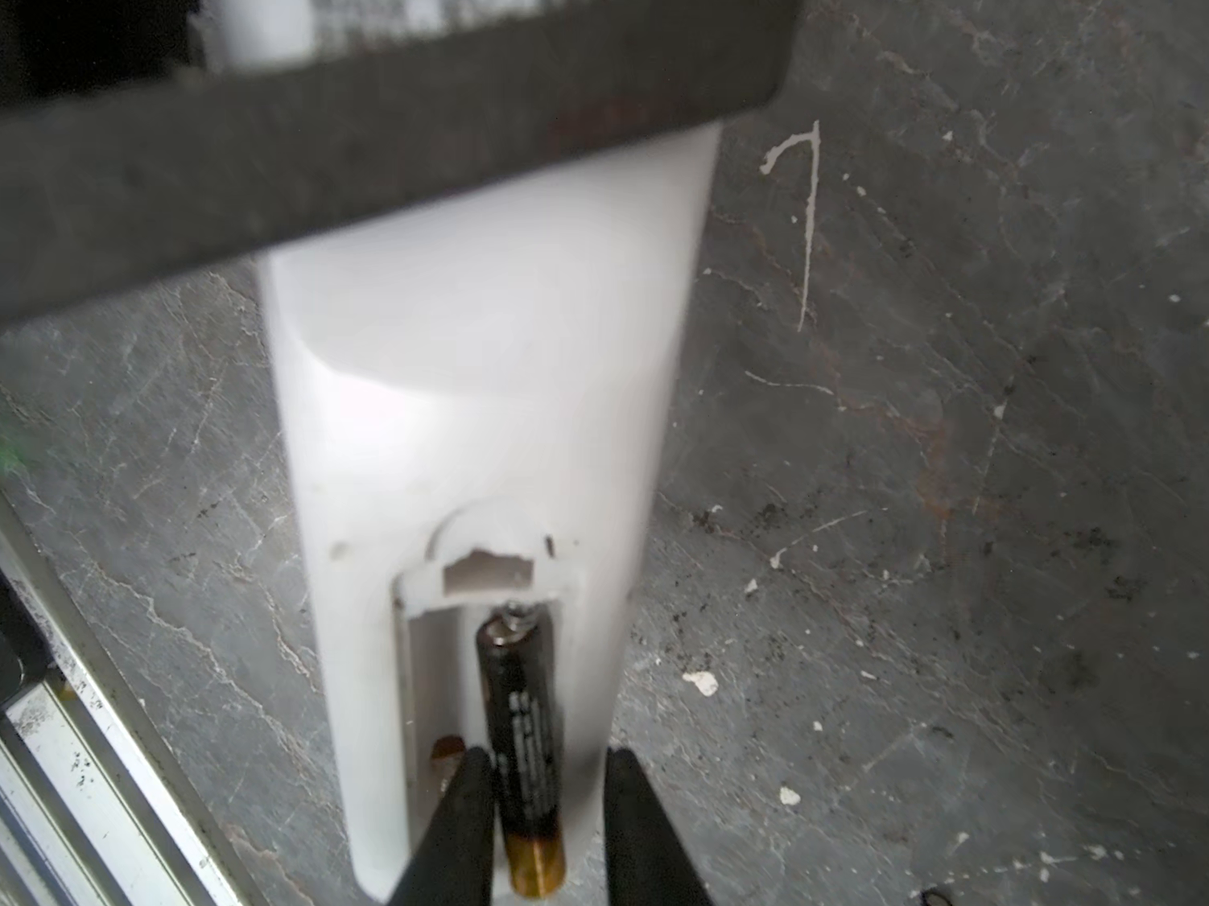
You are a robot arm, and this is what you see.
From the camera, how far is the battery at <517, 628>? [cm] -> 7.7 cm.
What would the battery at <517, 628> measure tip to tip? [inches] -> 1.7 in.
